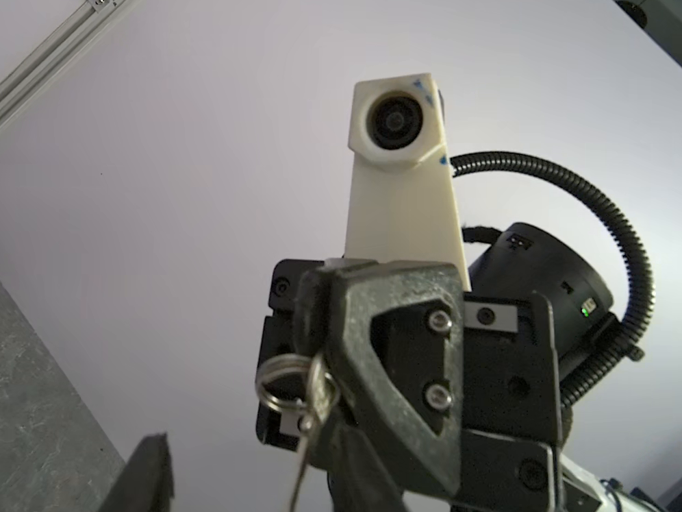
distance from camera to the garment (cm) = No garment in this image
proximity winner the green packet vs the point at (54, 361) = Not in frame
